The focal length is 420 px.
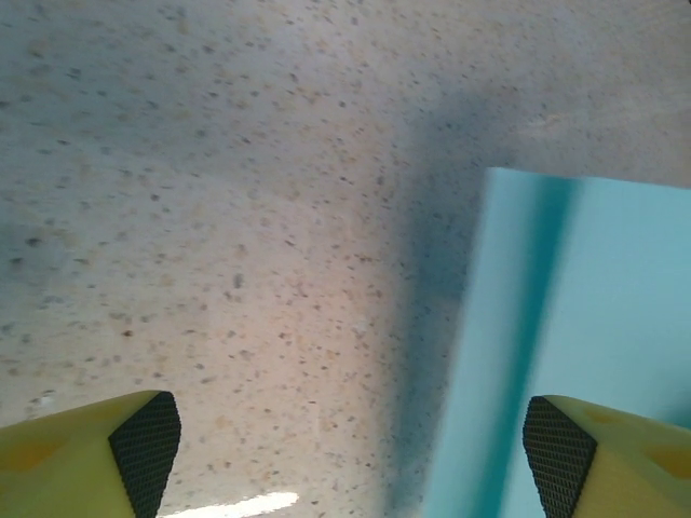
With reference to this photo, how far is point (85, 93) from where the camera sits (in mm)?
128

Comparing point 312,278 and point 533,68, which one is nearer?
point 312,278

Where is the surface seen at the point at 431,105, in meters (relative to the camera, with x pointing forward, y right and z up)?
(0.225, 0.046, 0.082)

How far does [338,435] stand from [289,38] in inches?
6.78

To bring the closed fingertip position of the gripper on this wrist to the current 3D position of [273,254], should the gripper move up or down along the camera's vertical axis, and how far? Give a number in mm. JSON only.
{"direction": "up", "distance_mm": 36}

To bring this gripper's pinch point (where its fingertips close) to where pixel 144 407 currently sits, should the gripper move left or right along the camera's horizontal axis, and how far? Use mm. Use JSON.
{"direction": "left", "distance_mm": 40}

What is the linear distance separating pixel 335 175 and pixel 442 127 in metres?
0.080

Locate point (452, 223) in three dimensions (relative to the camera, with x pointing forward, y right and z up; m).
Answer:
(0.236, 0.060, 0.019)

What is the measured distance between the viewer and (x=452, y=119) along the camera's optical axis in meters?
0.236

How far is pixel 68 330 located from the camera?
12.6 centimetres

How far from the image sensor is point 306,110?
0.177 metres

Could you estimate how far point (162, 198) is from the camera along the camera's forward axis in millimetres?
142

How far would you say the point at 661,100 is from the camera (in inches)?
17.71

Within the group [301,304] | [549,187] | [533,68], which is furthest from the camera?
[533,68]

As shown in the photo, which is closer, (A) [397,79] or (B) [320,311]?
(B) [320,311]

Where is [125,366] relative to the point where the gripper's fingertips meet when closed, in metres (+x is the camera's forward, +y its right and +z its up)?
(0.043, -0.073, -0.001)

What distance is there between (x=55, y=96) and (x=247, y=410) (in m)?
0.123

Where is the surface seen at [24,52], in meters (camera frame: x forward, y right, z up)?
(0.119, -0.092, 0.059)

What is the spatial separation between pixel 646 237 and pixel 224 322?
0.498 feet

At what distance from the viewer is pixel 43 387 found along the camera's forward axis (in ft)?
0.401

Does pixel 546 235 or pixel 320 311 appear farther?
pixel 320 311

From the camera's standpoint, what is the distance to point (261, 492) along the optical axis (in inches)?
6.51

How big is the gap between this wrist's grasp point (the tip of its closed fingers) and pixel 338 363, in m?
0.096

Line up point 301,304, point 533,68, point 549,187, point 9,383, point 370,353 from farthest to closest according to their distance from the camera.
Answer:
point 533,68 > point 370,353 > point 301,304 > point 549,187 > point 9,383

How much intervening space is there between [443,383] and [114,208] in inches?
7.17

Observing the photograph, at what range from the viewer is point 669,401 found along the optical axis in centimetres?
14.6

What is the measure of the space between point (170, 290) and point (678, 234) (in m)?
0.174
